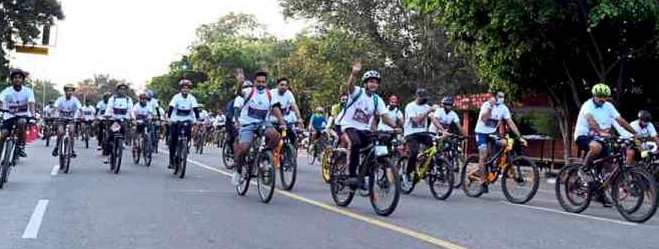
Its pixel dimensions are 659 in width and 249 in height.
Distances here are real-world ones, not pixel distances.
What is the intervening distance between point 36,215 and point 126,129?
1195cm

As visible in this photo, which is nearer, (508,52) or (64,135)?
(64,135)

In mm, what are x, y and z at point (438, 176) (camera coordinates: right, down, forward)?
(1608, 771, 12127)

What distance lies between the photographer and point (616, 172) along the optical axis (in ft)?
33.2

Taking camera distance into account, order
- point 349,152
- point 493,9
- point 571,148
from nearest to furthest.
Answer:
point 349,152
point 493,9
point 571,148

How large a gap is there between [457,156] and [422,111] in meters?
1.22

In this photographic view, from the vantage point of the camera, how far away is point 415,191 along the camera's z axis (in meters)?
13.4

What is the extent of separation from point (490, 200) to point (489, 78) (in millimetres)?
9799

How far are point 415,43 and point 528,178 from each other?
2110cm

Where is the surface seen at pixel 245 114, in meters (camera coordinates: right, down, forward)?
(-1.16, -0.14, 11.35)

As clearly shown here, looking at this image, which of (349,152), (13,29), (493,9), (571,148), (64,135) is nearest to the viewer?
(349,152)

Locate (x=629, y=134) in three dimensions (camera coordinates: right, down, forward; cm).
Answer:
(474, 16, 1291)

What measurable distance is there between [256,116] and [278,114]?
1.18 ft

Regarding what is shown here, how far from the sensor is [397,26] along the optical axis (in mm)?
32031

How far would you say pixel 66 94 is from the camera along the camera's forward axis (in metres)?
17.4

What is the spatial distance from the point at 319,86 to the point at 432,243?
35903 millimetres

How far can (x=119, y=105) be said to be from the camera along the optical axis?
1709 centimetres

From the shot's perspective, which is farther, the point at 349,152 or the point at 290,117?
the point at 290,117

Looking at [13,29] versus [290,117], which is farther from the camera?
[13,29]

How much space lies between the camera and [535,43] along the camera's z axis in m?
18.3

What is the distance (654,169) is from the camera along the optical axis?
11.8m

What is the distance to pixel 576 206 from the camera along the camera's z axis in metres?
10.8

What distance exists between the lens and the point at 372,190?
9388mm
